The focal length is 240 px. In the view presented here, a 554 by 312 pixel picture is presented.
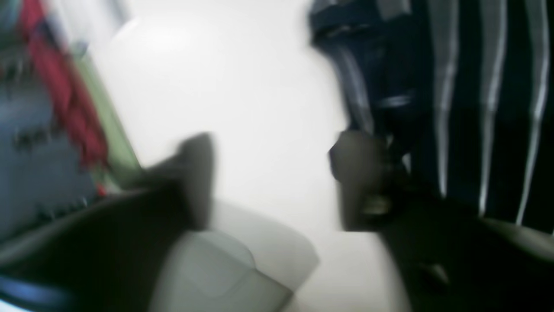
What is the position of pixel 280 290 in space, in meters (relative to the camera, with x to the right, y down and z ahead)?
(-0.002, 0.270, 0.481)

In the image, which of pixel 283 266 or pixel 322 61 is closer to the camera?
pixel 322 61

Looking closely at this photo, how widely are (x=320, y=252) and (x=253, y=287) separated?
235 mm

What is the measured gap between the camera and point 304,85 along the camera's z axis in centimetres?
24.4

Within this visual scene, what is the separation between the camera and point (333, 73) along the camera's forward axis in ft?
0.725

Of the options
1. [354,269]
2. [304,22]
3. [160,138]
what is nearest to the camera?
[304,22]

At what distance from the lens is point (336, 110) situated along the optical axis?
23.6 centimetres

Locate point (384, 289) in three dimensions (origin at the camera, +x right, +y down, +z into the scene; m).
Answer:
(0.135, 0.171, 0.307)

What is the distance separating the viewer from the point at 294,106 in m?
0.263

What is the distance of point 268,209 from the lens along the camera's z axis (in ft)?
1.246

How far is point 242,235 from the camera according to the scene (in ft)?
1.593

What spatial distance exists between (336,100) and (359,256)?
206 mm

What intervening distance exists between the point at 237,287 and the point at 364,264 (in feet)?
1.048

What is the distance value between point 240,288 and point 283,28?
501 millimetres

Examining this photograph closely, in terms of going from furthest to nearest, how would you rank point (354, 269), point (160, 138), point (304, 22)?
point (160, 138) → point (354, 269) → point (304, 22)

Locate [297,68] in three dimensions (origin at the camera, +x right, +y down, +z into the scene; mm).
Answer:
(16, -91, 239)

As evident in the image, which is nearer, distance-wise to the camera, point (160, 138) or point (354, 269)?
point (354, 269)

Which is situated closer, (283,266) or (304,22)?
(304,22)

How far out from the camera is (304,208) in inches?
12.87

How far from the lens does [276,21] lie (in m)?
0.227

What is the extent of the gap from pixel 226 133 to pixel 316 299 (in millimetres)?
328

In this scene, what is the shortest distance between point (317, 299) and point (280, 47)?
0.410 meters

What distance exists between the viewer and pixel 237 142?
0.350m
